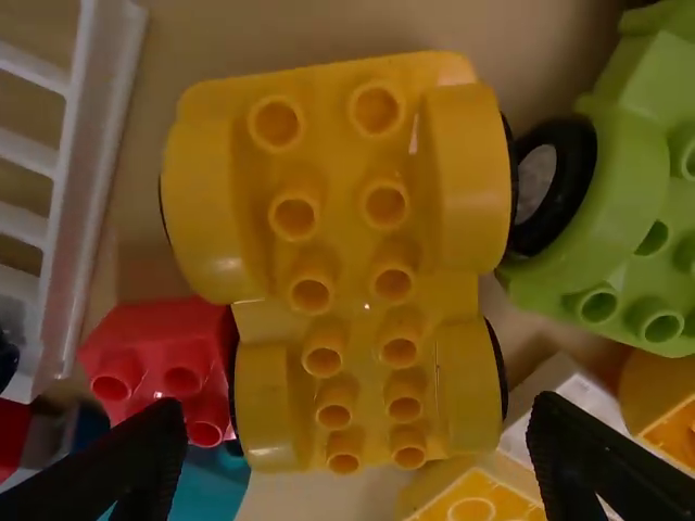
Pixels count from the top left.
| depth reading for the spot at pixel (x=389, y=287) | 8.1 centimeters. |
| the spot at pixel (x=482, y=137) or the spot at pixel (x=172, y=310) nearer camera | The spot at pixel (x=482, y=137). |
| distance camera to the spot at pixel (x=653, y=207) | 7.0 centimeters. |
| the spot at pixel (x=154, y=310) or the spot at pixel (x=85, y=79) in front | The spot at pixel (x=85, y=79). |
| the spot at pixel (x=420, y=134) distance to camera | 7.1 centimeters. |
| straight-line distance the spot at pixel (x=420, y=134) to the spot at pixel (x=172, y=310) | 7.1 centimeters. |
